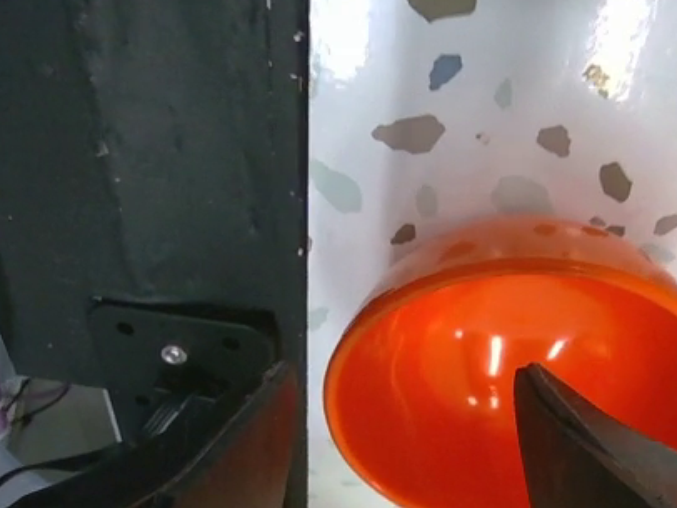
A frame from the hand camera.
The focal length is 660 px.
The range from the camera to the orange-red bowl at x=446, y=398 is 0.222 m.
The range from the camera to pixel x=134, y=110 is 0.203 m.
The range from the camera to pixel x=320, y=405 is 0.273 m.
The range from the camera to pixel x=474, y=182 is 0.198 m.
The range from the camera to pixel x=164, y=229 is 0.228 m.
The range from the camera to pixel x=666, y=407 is 0.183 m.
